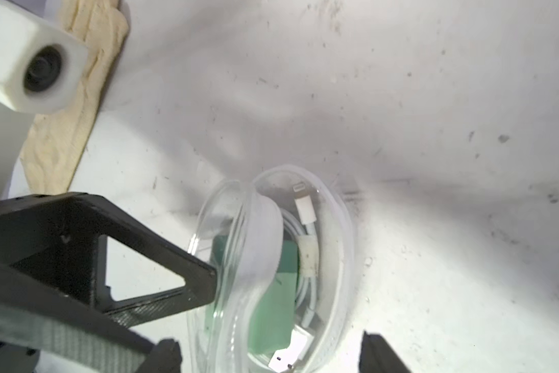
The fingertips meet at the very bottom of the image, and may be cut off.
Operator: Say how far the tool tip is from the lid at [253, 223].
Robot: 6.0 cm.
